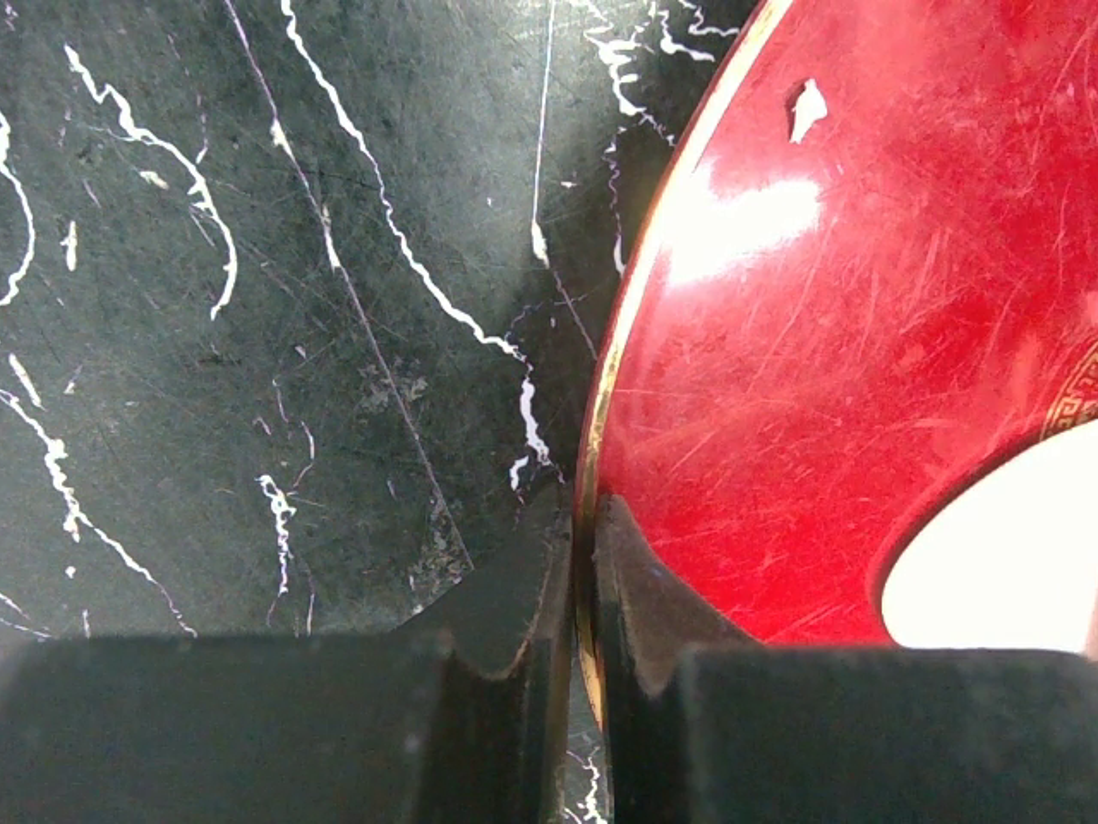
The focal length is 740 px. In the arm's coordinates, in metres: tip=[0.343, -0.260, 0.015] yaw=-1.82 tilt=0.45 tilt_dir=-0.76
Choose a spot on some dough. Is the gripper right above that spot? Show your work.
Dough: pixel (1004, 557)
Going straight down, the gripper lands at: (581, 505)
Offset right in the image ≈ 0.108 m
Offset up in the image ≈ -0.030 m
Image right, in the arm's axes = (cos(yaw), sin(yaw)) = (cos(-1.82), sin(-1.82)) = (-0.247, -0.969)
Image up, in the arm's axes = (-sin(yaw), cos(yaw)) = (0.969, -0.247)
Move = offset right × image right + offset up × image up = 0.108 × (-0.247, -0.969) + (-0.030) × (0.969, -0.247) = (-0.056, -0.097) m
Goal = tip + move = (0.343, -0.260) + (-0.056, -0.097) = (0.287, -0.357) m
Distance to move = √((-0.056)² + (-0.097)²) = 0.112 m
Lined up (within 0.02 m)? 0.112 ≥ 0.02, so no
